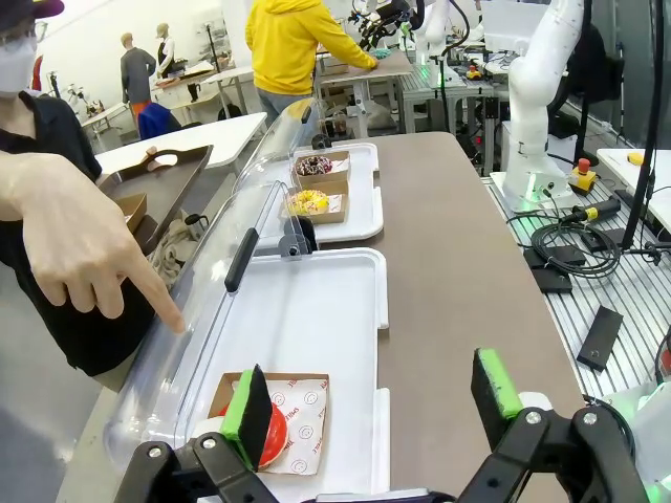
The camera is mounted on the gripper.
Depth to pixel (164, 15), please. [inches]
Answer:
150.7 in
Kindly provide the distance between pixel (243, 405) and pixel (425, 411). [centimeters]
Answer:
36.3 cm
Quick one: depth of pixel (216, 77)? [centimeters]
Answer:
351.7 cm
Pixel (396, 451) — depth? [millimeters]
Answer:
386 mm
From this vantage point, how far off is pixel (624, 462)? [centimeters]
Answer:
6.2 cm
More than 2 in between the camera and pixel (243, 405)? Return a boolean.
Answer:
true
